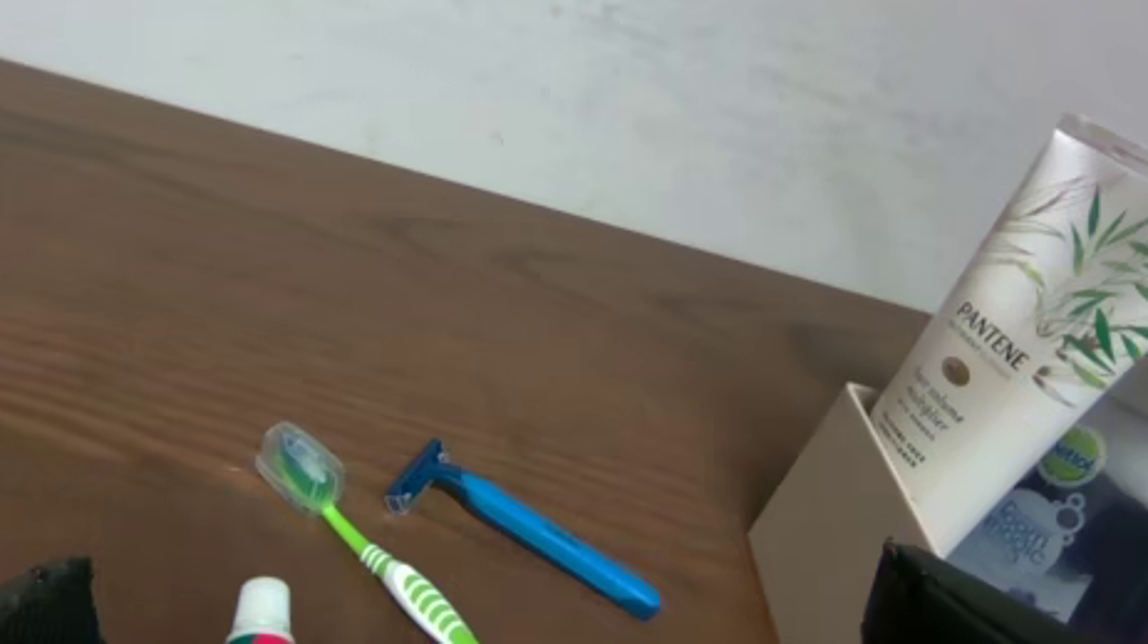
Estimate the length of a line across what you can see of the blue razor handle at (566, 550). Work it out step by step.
Actual size: about 10.1 cm
Edge pixels: (441, 470), (658, 610)
Size in pixels = sqrt((658 - 441)^2 + (610 - 470)^2) = 258 px
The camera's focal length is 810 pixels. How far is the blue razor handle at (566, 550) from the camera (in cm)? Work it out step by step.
Depth = focal length * actual size / size in pixels = 810 * 10.1 / 258 = 31.7 cm
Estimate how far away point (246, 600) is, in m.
0.26
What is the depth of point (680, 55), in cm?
56.1
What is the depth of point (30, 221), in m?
0.43
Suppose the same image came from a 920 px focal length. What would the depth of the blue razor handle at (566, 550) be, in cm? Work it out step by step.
Depth = focal length * actual size / size in pixels = 920 * 10.1 / 258 = 36.0 cm
